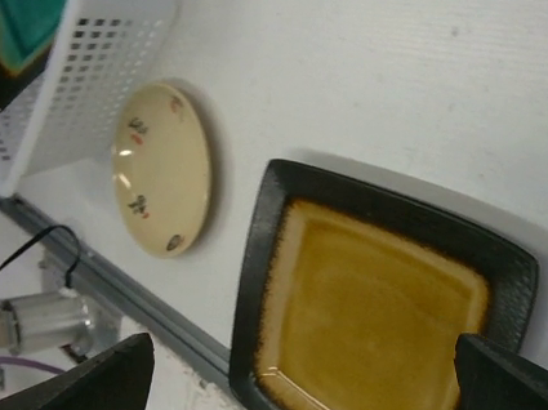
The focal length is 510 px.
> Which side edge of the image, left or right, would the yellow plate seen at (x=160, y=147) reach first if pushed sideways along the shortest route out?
Left
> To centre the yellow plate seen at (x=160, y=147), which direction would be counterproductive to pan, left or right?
Right
